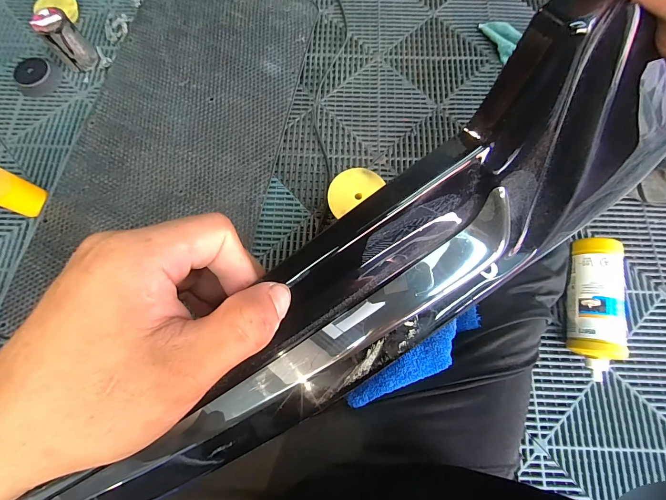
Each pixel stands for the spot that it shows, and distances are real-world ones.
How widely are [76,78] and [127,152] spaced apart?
0.837ft

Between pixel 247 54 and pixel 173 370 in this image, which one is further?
pixel 247 54

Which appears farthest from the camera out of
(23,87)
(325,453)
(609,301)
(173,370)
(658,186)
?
(23,87)

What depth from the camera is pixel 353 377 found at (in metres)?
0.228

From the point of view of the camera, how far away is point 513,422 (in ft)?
1.510

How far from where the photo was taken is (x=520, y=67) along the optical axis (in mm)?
129

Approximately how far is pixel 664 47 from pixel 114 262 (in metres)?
0.246

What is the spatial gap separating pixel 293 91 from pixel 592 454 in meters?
0.918

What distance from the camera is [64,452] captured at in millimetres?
108

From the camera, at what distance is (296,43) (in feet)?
2.502

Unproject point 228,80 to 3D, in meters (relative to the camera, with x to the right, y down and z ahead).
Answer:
(-0.240, -0.388, 0.732)

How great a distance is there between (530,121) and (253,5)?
2.916 ft

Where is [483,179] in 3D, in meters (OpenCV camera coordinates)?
(0.078, -0.037, 0.167)

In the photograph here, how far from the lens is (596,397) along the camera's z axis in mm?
574

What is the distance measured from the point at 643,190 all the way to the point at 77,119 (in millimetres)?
1228

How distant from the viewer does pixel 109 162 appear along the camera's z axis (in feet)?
2.264

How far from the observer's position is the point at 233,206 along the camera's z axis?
66.8 centimetres

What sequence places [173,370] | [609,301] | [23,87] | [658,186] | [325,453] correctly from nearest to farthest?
[173,370] < [325,453] < [609,301] < [658,186] < [23,87]

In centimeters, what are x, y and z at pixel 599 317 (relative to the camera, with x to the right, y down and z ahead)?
(45.0, 11.3, 54.0)

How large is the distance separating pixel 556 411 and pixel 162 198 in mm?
866

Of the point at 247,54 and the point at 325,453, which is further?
the point at 247,54

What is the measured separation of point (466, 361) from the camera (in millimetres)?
472
